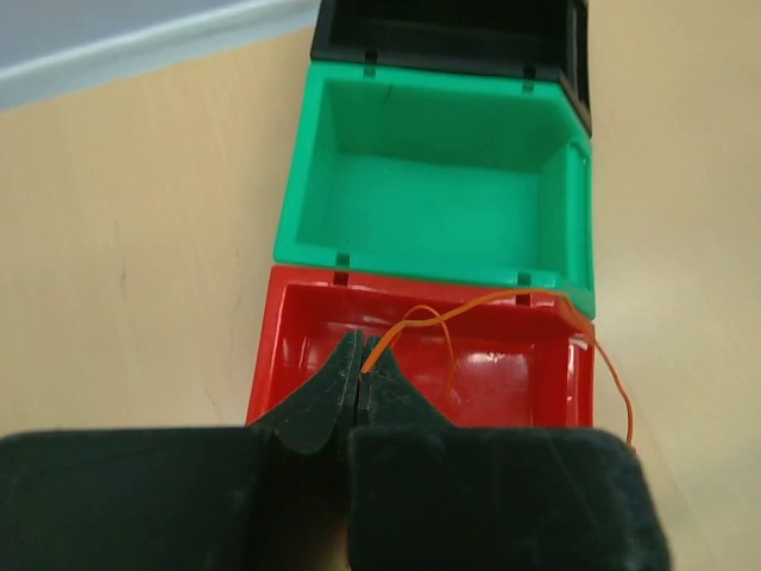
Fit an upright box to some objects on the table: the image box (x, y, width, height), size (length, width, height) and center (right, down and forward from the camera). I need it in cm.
1. green plastic bin: [275, 62, 320, 256]; [17.4, 11.9, 7.9]; [4.1, -4.8, 28.0] cm

